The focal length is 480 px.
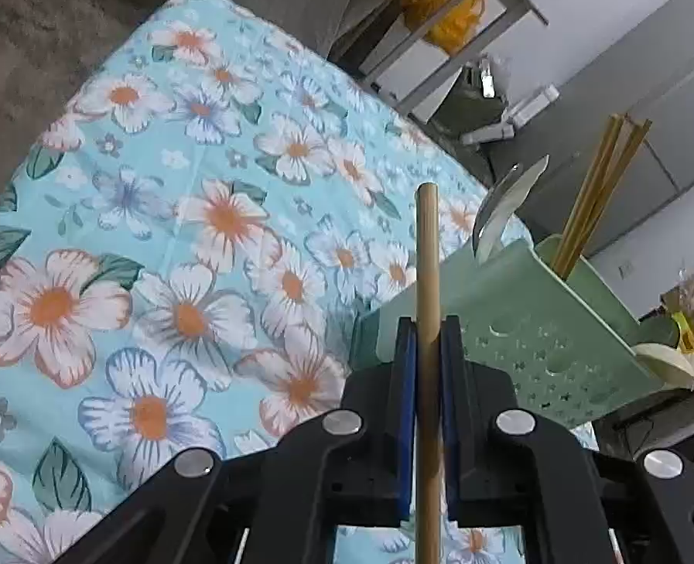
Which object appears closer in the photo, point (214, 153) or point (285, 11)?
point (214, 153)

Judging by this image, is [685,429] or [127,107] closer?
[127,107]

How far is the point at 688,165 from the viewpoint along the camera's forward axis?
5.868ft

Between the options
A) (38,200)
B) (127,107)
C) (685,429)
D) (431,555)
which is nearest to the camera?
(431,555)

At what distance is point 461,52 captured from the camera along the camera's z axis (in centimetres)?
98.0

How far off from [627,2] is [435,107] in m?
1.219

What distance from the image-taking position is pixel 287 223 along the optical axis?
0.306 metres

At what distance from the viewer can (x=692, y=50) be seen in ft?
4.844

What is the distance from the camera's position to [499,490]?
0.228ft

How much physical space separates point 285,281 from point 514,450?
20.8cm

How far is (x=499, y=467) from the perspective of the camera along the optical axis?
0.242 feet

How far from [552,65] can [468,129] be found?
59.4 cm

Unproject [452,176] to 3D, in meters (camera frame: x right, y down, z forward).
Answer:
(0.120, -0.120, 0.526)

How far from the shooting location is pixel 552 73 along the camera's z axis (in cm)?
212.5

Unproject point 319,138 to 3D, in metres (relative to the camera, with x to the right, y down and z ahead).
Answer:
(-0.024, -0.116, 0.378)

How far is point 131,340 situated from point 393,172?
1.045ft

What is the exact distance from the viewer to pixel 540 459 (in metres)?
0.069

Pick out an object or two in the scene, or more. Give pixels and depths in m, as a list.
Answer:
- pale spoon (504,207): 0.247 m
- green utensil caddy (535,335): 0.260 m
- flowered blue cloth (117,265): 0.207 m
- cream spoon bowl (667,362): 0.249 m
- wooden chopstick (427,265): 0.128 m
